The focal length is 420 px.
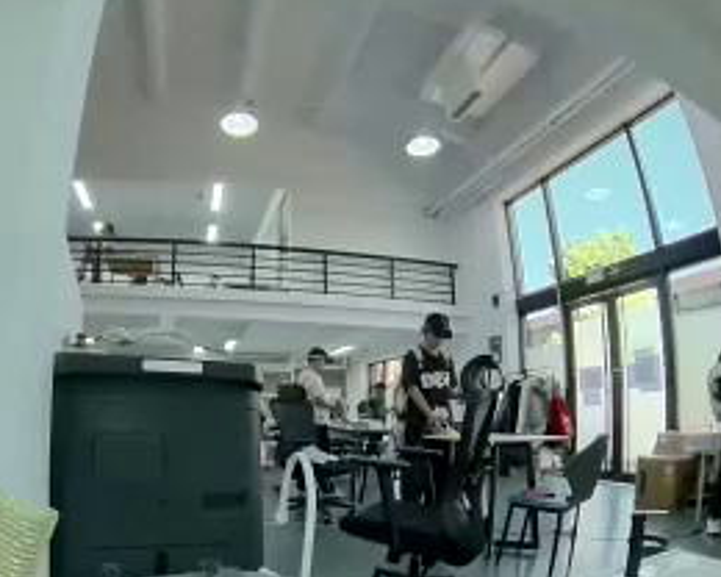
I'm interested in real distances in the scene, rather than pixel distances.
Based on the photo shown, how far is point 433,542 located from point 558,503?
1.095 metres

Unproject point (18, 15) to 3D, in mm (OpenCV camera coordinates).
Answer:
(-532, -515, 518)

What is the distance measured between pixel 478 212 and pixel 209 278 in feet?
14.699

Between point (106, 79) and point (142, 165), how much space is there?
1.339m

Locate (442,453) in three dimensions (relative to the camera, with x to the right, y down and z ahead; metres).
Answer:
(0.430, 0.784, 2.018)

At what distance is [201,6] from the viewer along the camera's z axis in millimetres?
4316

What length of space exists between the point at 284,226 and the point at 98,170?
281.8cm

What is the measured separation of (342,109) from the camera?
6.174 meters

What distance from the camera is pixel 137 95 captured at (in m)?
5.270

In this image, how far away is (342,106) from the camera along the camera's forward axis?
6122 millimetres

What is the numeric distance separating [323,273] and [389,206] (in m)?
1.638

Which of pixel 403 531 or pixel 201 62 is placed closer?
pixel 403 531

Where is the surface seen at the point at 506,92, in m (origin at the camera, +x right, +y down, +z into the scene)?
(2.012, -2.585, 5.712)

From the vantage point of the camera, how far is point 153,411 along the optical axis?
744 millimetres

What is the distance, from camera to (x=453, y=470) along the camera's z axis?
1.568 m

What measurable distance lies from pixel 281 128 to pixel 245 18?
1.884 metres

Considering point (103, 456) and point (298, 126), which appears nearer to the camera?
point (103, 456)

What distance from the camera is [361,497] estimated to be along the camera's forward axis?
3513 mm

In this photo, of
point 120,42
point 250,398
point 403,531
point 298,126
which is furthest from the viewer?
point 298,126

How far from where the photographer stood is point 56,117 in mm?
614

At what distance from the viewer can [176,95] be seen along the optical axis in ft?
18.028

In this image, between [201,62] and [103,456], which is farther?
[201,62]

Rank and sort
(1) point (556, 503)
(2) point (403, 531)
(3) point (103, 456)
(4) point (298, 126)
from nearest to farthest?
(3) point (103, 456)
(2) point (403, 531)
(1) point (556, 503)
(4) point (298, 126)
